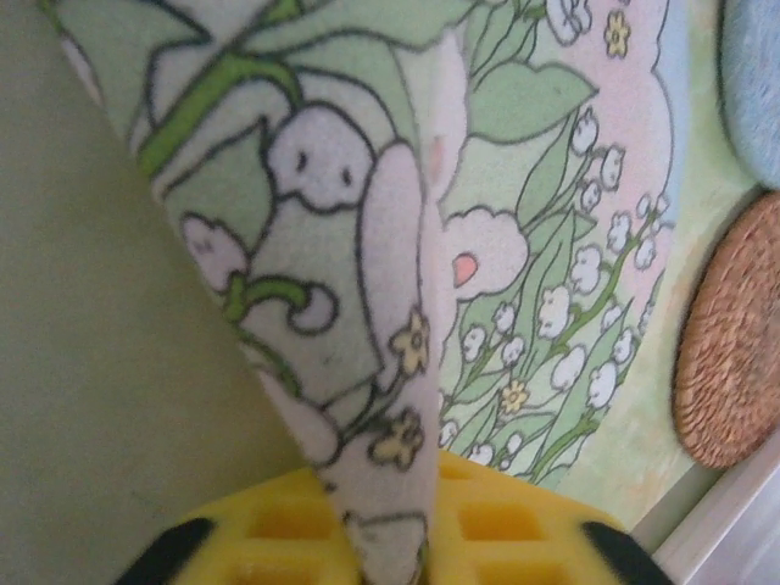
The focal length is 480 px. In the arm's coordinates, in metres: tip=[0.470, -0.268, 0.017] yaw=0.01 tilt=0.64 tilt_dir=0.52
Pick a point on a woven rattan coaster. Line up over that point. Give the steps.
Woven rattan coaster: at (726, 380)
Where the gripper would land: (395, 441)
Offset right in the image ≈ 0.134 m
Offset up in the image ≈ -0.014 m, ignoring height (the point only appears above the landing spot because of the viewpoint)
Image right, in the arm's axes = (cos(yaw), sin(yaw)) = (cos(0.01), sin(0.01)) = (1.000, 0.010)
Image up, in the arm's axes = (-sin(yaw), cos(yaw)) = (-0.010, 1.000)
Move = offset right × image right + offset up × image up = 0.134 × (1.000, 0.010) + (-0.014) × (-0.010, 1.000) = (0.134, -0.013) m
Target = tip + move = (0.470, -0.268) + (0.134, -0.013) = (0.604, -0.281) m
Length of the move = √(0.134² + (-0.013)²) = 0.135 m
Lined up before moving (within 0.02 m)? 0.135 ≥ 0.02, so no
